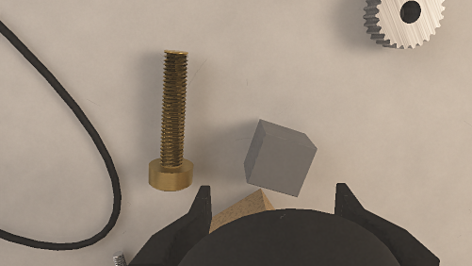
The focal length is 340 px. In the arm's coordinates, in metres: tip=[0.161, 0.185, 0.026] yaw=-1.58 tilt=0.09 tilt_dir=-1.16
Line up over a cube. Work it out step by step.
Cube: pixel (279, 158)
Where the gripper would land: (263, 167)
Offset right in the picture ≈ 0.010 m
Offset up in the picture ≈ 0.005 m
Picture right, in the arm's axes = (cos(yaw), sin(yaw)) = (cos(-1.58), sin(-1.58)) = (-0.009, -1.000)
Picture up, in the arm's axes = (-sin(yaw), cos(yaw)) = (1.000, -0.009)
Move = offset right · picture right + offset up · picture up = 0.010 · (-0.009, -1.000) + 0.005 · (1.000, -0.009) = (0.005, -0.010) m
Target = tip + move = (0.161, 0.185) + (0.005, -0.010) = (0.166, 0.175) m
Length of the move = √(0.005² + (-0.010)²) = 0.011 m
Already lined up (within 0.02 m)? 0.011 < 0.02, so yes
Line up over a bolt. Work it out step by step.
Bolt: pixel (172, 128)
Where the gripper would land: (263, 167)
Offset right in the picture ≈ -0.058 m
Offset up in the picture ≈ 0.024 m
Picture right, in the arm's axes = (cos(yaw), sin(yaw)) = (cos(-1.58), sin(-1.58)) = (-0.009, -1.000)
Picture up, in the arm's axes = (-sin(yaw), cos(yaw)) = (1.000, -0.009)
Move = offset right · picture right + offset up · picture up = -0.058 · (-0.009, -1.000) + 0.024 · (1.000, -0.009) = (0.025, 0.058) m
Target = tip + move = (0.161, 0.185) + (0.025, 0.058) = (0.186, 0.243) m
Length of the move = √(0.025² + 0.058²) = 0.063 m
Already lined up (within 0.02 m)? 0.063 ≥ 0.02, so no
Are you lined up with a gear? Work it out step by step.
Gear: pixel (415, 11)
Where the gripper would land: (263, 167)
Offset right in the picture ≈ 0.105 m
Offset up in the picture ≈ 0.097 m
Picture right, in the arm's axes = (cos(yaw), sin(yaw)) = (cos(-1.58), sin(-1.58)) = (-0.009, -1.000)
Picture up, in the arm's axes = (-sin(yaw), cos(yaw)) = (1.000, -0.009)
Move = offset right · picture right + offset up · picture up = 0.105 · (-0.009, -1.000) + 0.097 · (1.000, -0.009) = (0.096, -0.106) m
Target = tip + move = (0.161, 0.185) + (0.096, -0.106) = (0.257, 0.079) m
Length of the move = √(0.096² + (-0.106)²) = 0.143 m
Lined up (within 0.02 m)? 0.143 ≥ 0.02, so no
